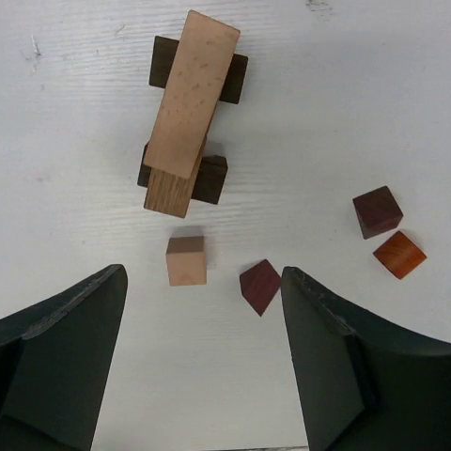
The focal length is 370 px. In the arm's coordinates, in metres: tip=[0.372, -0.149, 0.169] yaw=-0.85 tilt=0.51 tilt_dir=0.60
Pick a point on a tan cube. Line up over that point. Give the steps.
Tan cube: pixel (186, 254)
Going straight down, the gripper lands at: (198, 191)
Error right in the image ≈ -0.010 m
Error up in the image ≈ -0.050 m
Image right, in the arm's axes = (cos(yaw), sin(yaw)) = (cos(-0.85), sin(-0.85)) = (0.660, -0.751)
Image up, in the arm's axes = (-sin(yaw), cos(yaw)) = (0.751, 0.660)
Move = error right · image right + error up · image up = -0.010 · (0.660, -0.751) + (-0.050) · (0.751, 0.660) = (-0.044, -0.025) m
New position = tip + move = (0.372, -0.149) + (-0.044, -0.025) = (0.328, -0.174) m
Distance to move = √((-0.044)² + (-0.025)²) = 0.051 m
Lined up to begin with (within 0.02 m)? 0.051 ≥ 0.02, so no
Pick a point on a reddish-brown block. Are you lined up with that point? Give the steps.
Reddish-brown block: pixel (261, 281)
Going straight down, the gripper lands at: (198, 191)
Error right in the image ≈ 0.052 m
Error up in the image ≈ -0.083 m
Image right, in the arm's axes = (cos(yaw), sin(yaw)) = (cos(-0.85), sin(-0.85)) = (0.660, -0.751)
Image up, in the arm's axes = (-sin(yaw), cos(yaw)) = (0.751, 0.660)
Move = error right · image right + error up · image up = 0.052 · (0.660, -0.751) + (-0.083) · (0.751, 0.660) = (-0.028, -0.094) m
New position = tip + move = (0.372, -0.149) + (-0.028, -0.094) = (0.344, -0.243) m
Distance to move = √((-0.028)² + (-0.094)²) = 0.098 m
Lined up (within 0.02 m)? 0.098 ≥ 0.02, so no
